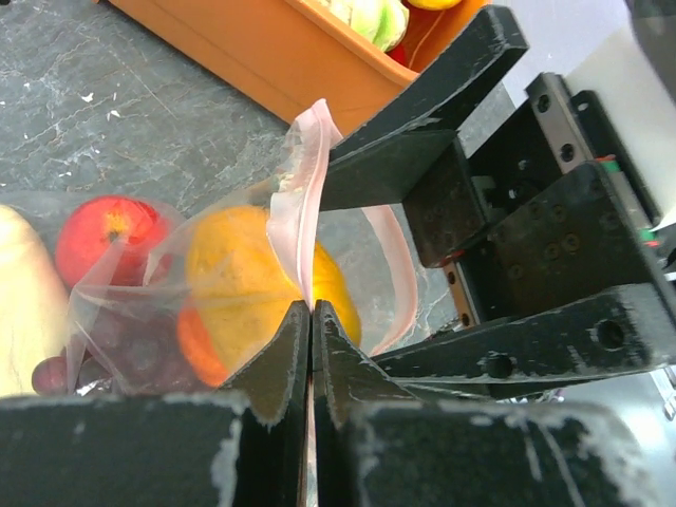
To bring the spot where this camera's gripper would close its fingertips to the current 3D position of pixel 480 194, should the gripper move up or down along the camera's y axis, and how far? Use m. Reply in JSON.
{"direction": "up", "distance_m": 0.042}

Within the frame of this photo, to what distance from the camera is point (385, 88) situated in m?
0.378

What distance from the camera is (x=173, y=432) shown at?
0.104ft

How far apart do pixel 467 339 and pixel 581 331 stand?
33 millimetres

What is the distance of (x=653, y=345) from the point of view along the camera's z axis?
11.3cm

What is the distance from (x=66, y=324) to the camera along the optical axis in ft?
0.938

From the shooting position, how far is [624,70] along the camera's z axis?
134 mm

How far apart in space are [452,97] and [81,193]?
32.7 cm

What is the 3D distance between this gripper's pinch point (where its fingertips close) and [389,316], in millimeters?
356

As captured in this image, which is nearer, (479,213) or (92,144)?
(479,213)

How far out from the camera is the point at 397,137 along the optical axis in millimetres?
175

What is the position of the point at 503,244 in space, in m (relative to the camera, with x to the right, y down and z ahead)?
(0.060, -0.003, 0.168)

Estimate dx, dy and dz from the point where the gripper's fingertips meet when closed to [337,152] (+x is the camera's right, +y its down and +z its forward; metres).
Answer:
(0.008, -0.059, 0.033)

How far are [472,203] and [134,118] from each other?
34.5 cm

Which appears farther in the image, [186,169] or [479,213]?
[186,169]

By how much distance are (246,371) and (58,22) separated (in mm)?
449

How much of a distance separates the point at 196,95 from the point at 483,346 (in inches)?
15.80

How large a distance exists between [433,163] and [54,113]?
0.339m

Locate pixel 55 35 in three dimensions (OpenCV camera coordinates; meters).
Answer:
(-0.251, -0.194, 0.391)

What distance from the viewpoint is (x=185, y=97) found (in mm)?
440

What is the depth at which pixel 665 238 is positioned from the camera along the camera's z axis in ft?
0.564

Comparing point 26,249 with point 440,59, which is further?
point 26,249

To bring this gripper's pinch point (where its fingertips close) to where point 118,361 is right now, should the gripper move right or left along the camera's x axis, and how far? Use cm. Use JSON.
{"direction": "left", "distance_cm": 13.0}

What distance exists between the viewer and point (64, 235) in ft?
0.962

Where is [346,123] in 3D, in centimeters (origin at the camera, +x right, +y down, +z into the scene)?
(0.8, -12.5, 43.8)

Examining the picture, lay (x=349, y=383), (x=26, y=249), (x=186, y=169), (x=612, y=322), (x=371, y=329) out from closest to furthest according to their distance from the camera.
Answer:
1. (x=349, y=383)
2. (x=612, y=322)
3. (x=26, y=249)
4. (x=186, y=169)
5. (x=371, y=329)

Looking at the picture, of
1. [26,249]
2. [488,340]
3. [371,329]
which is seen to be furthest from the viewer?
[371,329]
